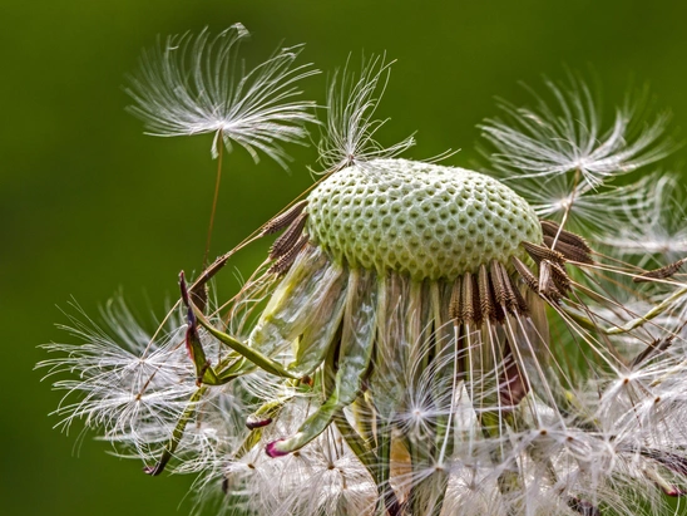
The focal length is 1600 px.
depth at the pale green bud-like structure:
93 mm
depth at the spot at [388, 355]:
94 mm
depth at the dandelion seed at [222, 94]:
103 mm
